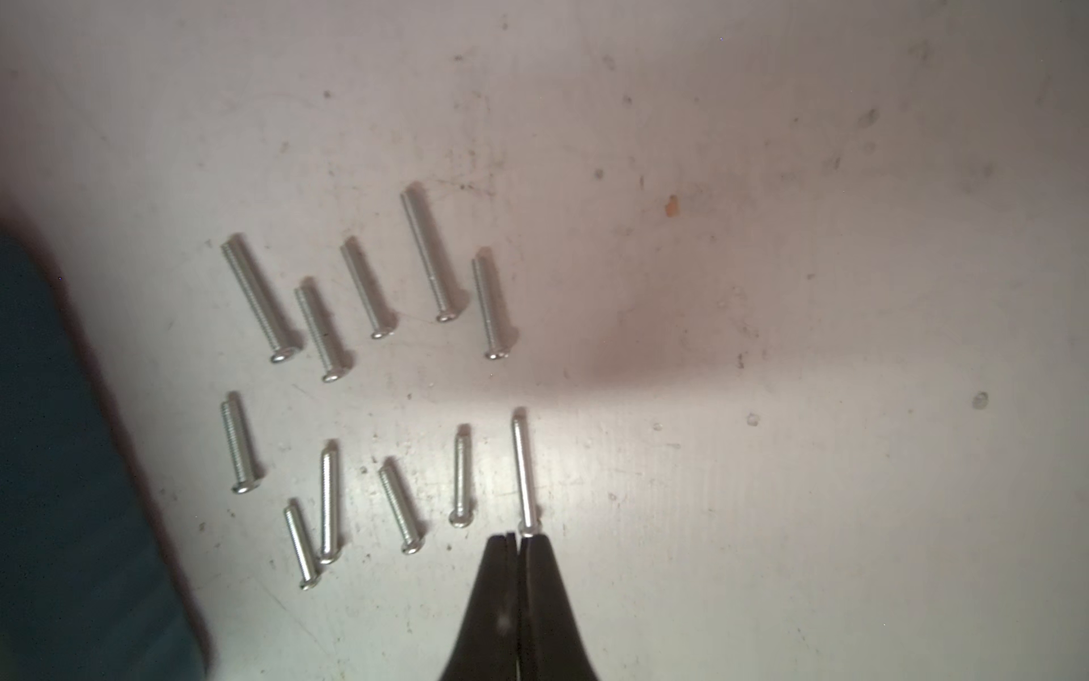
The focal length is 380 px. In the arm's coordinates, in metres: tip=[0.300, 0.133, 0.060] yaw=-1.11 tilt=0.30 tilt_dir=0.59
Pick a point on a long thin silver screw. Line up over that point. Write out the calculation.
Long thin silver screw: at (522, 471)
Going straight down, the gripper lands at: (538, 459)
Error right in the picture ≈ -0.005 m
Error up in the picture ≈ -0.004 m
Picture right, in the arm's axes = (cos(yaw), sin(yaw)) = (cos(-1.11), sin(-1.11)) = (0.445, -0.896)
Picture up, in the arm's axes = (-sin(yaw), cos(yaw)) = (0.896, 0.445)
Move = error right × picture right + error up × picture up = -0.005 × (0.445, -0.896) + (-0.004) × (0.896, 0.445) = (-0.006, 0.003) m
Target = tip + move = (0.300, 0.133) + (-0.006, 0.003) = (0.294, 0.136) m
Distance to move = √((-0.006)² + 0.003²) = 0.007 m
Lined up to begin with (within 0.02 m)? 0.007 < 0.02, so yes
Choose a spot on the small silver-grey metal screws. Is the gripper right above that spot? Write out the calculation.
Small silver-grey metal screws: at (258, 298)
Going straight down, the gripper lands at: (538, 459)
Error right in the picture ≈ -0.099 m
Error up in the picture ≈ 0.057 m
Picture right, in the arm's axes = (cos(yaw), sin(yaw)) = (cos(-1.11), sin(-1.11)) = (0.445, -0.896)
Picture up, in the arm's axes = (-sin(yaw), cos(yaw)) = (0.896, 0.445)
Move = error right × picture right + error up × picture up = -0.099 × (0.445, -0.896) + 0.057 × (0.896, 0.445) = (0.007, 0.114) m
Target = tip + move = (0.300, 0.133) + (0.007, 0.114) = (0.307, 0.247) m
Distance to move = √(0.007² + 0.114²) = 0.114 m
Lined up (within 0.02 m)? 0.114 ≥ 0.02, so no
